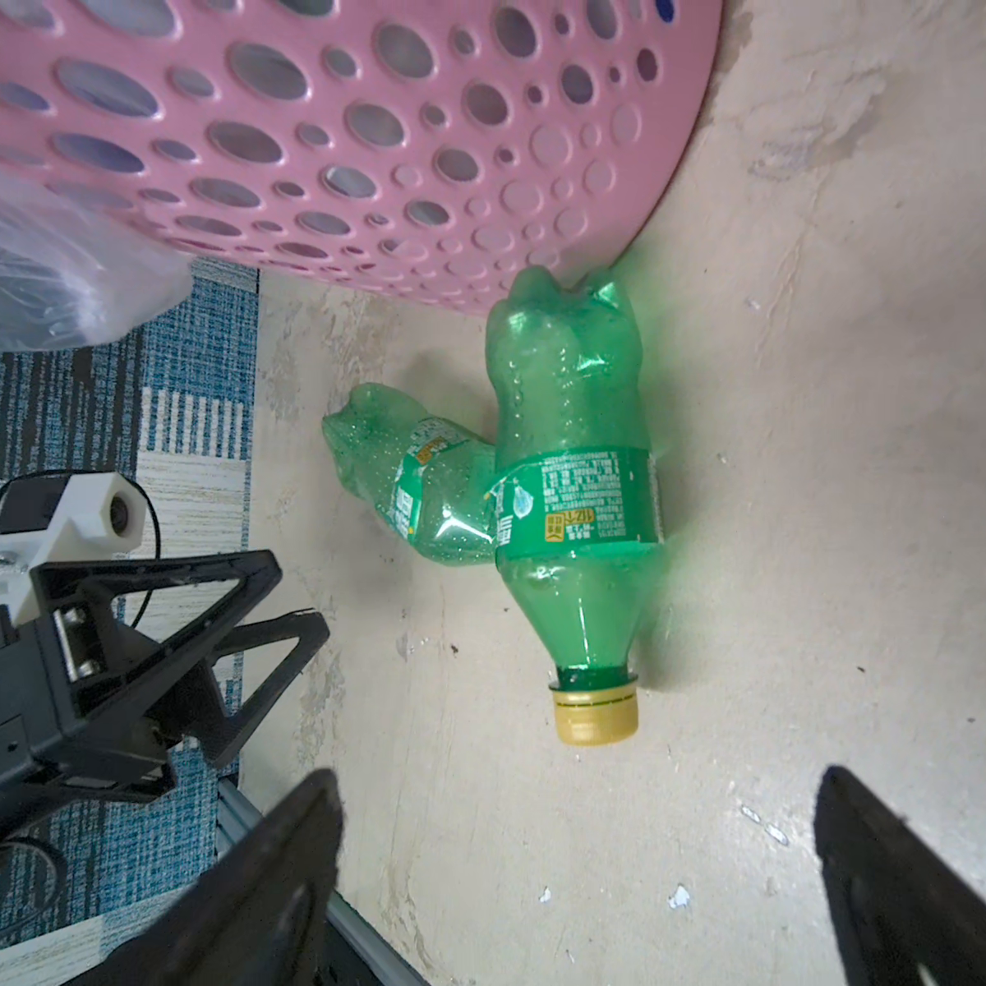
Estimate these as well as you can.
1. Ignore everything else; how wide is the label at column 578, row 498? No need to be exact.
0.03 meters.
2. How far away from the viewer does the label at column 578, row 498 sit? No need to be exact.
0.18 meters.
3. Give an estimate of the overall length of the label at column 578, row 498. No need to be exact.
0.06 meters.
